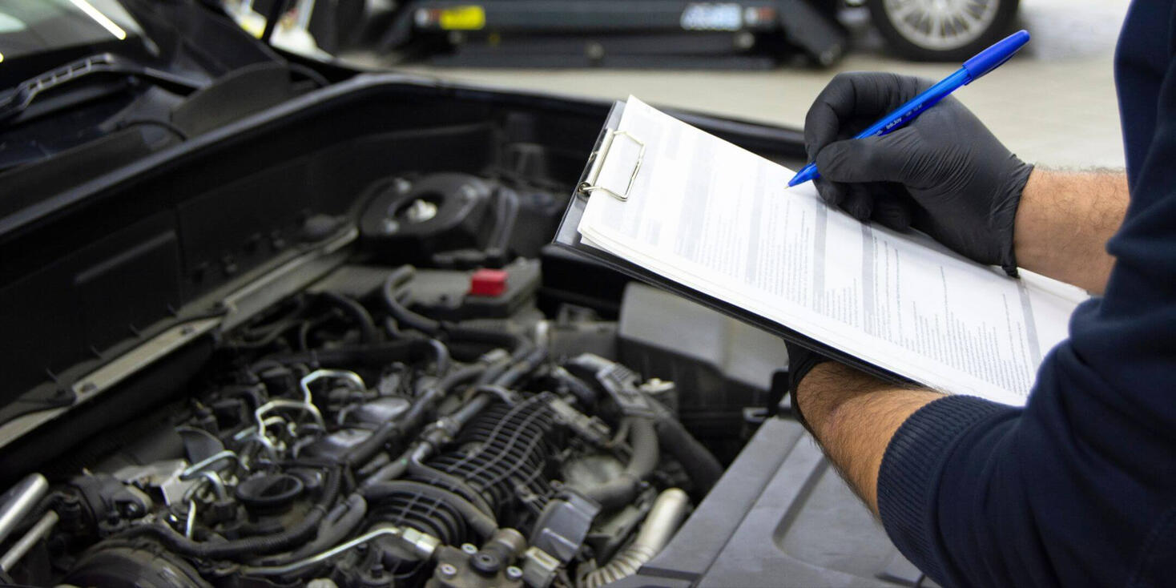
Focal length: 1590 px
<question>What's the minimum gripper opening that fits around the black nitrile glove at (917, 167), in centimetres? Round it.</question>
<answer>Close to 8 cm.</answer>
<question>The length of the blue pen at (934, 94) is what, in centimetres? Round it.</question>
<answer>16 cm.</answer>
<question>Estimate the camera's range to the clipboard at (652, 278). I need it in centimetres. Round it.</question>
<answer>The depth is 79 cm.</answer>
